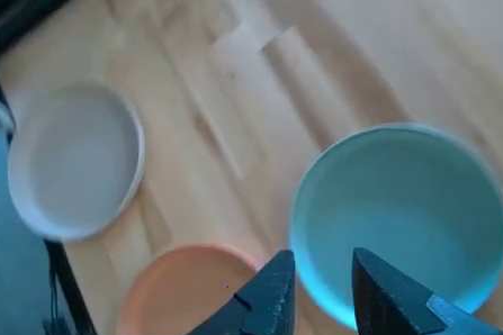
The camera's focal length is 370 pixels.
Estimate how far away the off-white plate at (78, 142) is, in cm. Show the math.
Physical size ~ 18.6 cm
Opposite edges: (32, 228), (119, 97)
Apparent size = sqrt((119 - 32)**2 + (228 - 97)**2) = 157 px
Distance = focal length * physical size / apparent size = 370 * 18.6 / 157 = 43.8 cm
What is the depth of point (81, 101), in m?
0.450
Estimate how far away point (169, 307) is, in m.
0.386
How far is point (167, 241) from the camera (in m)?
0.397
